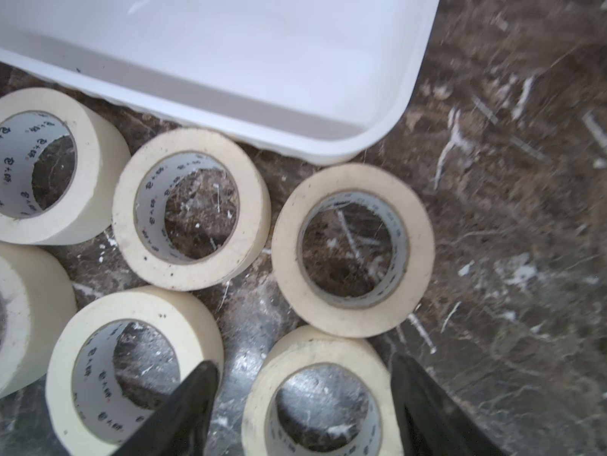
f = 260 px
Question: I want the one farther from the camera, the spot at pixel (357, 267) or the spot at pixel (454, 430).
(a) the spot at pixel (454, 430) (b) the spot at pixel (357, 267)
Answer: (b) the spot at pixel (357, 267)

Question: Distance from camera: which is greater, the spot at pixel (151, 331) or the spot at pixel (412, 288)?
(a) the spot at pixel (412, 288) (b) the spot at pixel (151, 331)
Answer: (b) the spot at pixel (151, 331)

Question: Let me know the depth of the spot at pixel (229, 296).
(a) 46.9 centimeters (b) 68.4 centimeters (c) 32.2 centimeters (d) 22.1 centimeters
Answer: (d) 22.1 centimeters

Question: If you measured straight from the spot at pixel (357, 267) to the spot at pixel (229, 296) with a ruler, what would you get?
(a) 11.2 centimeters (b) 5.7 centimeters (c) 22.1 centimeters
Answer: (a) 11.2 centimeters

